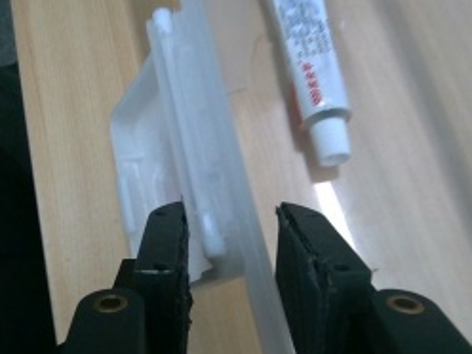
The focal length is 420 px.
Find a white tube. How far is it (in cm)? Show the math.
Pixel: (318, 63)
Opposite edges: (291, 76), (337, 63)
Span in the image = sqrt((337 - 291)^2 + (76 - 63)^2) = 48 px
True span: about 2.0 cm
Depth = focal length * true span / span in the image = 420 * 2.0 / 48 = 17.5 cm
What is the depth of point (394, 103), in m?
0.188
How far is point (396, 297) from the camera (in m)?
0.070
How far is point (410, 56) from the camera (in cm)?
19.3
